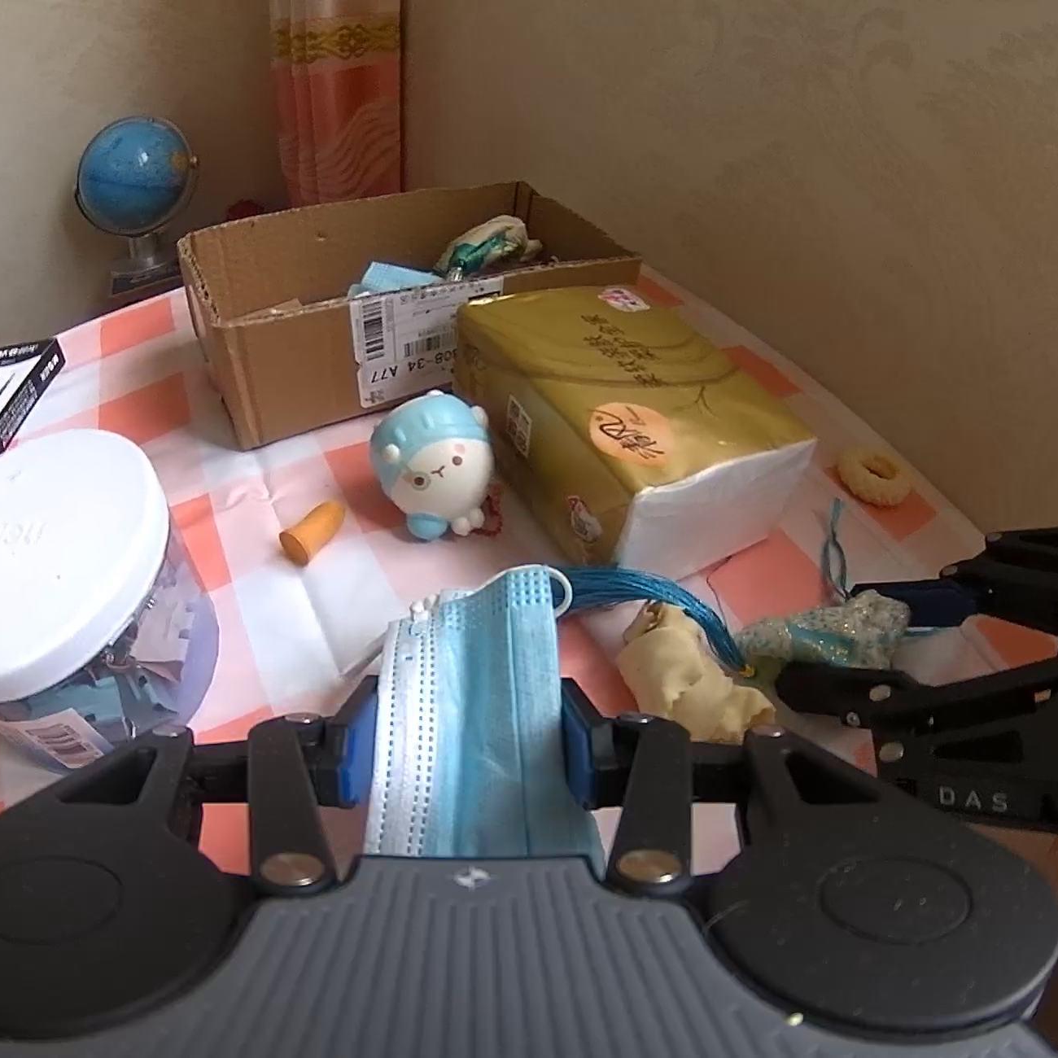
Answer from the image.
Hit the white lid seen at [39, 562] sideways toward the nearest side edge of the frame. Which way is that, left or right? left
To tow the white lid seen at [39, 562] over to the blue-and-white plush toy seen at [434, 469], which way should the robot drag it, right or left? right
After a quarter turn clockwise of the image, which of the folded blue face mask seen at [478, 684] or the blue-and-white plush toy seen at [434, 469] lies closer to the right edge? the blue-and-white plush toy
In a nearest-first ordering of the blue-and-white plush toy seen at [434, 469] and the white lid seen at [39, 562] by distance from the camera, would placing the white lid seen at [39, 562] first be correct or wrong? correct
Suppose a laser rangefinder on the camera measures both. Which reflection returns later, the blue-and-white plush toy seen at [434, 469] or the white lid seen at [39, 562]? the blue-and-white plush toy
